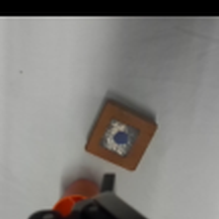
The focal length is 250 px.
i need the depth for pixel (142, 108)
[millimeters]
Approximately 423 millimeters
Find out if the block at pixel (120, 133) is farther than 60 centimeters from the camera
No
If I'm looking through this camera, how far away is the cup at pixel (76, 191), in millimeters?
Approximately 395 millimeters
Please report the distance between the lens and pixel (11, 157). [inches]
Approximately 17.5 inches
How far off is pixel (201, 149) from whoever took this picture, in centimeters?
Approximately 43.0 centimeters
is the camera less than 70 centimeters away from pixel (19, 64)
Yes
